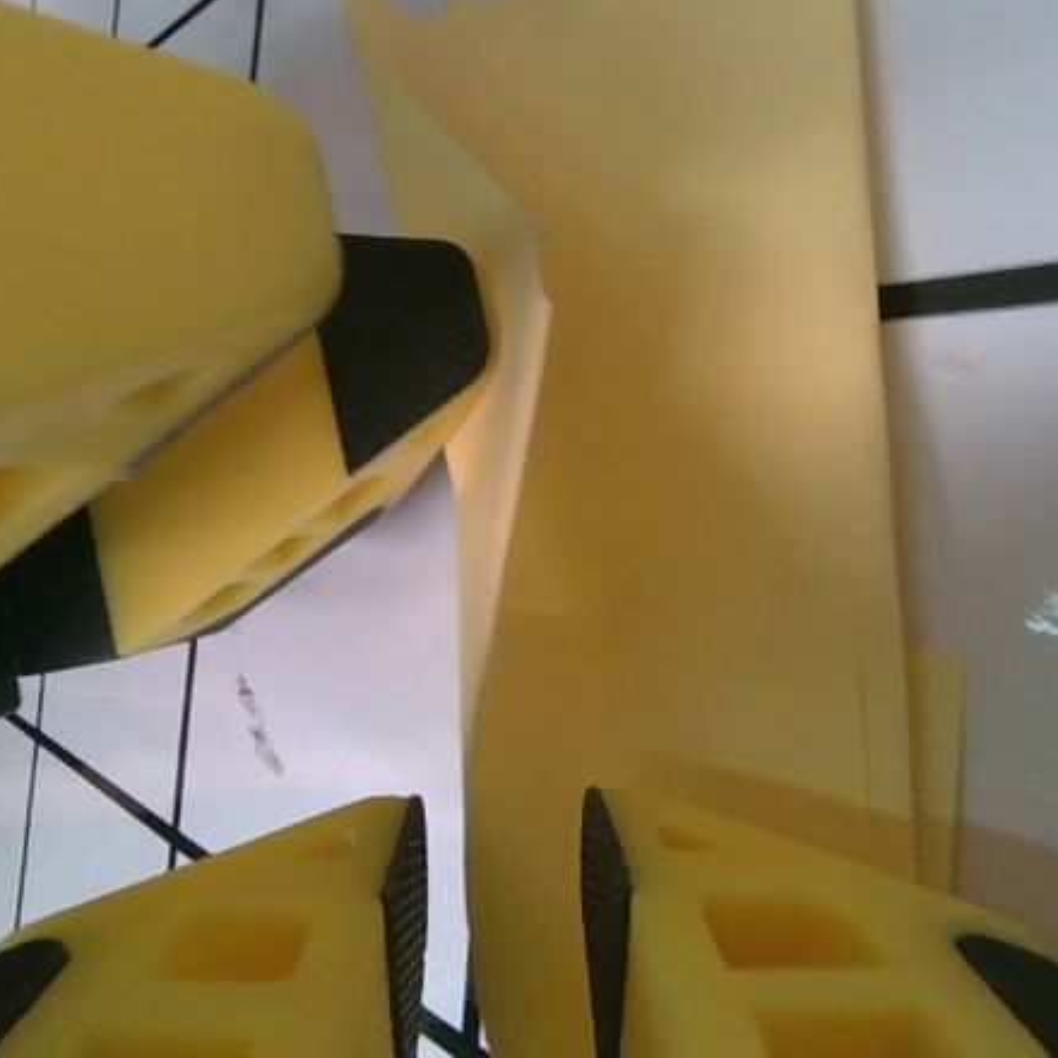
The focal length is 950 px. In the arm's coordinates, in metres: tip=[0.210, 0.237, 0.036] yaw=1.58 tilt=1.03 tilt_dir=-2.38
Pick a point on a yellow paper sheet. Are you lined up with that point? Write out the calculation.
Yellow paper sheet: at (696, 636)
Going straight down, the gripper lands at: (679, 815)
Offset right in the image: about 0.005 m
Offset up in the image: about 0.021 m
Image right, in the arm's axes = (cos(yaw), sin(yaw)) = (cos(1.58), sin(1.58)) = (-0.009, 1.000)
Image up, in the arm's axes = (-sin(yaw), cos(yaw)) = (-1.000, -0.009)
Move = offset right * image right + offset up * image up = 0.005 * (-0.009, 1.000) + 0.021 * (-1.000, -0.009) = (-0.021, 0.005) m
Goal = tip + move = (0.210, 0.237) + (-0.021, 0.005) = (0.189, 0.242) m
Length of the move = sqrt((-0.021)^2 + 0.005^2) = 0.022 m
Lined up (within 0.02 m)? 0.022 >= 0.02, so no
